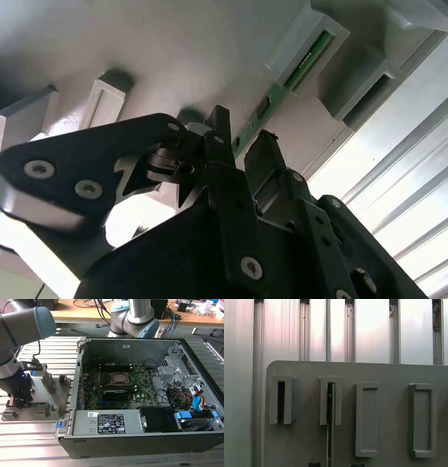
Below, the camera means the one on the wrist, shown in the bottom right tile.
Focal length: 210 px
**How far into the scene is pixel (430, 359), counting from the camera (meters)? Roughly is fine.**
0.20

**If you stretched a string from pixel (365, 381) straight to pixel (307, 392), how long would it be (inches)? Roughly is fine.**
2

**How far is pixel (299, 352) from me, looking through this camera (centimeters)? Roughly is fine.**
18

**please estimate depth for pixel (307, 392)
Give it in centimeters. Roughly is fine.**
17

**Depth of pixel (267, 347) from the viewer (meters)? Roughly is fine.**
0.18

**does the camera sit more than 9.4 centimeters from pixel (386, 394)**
yes

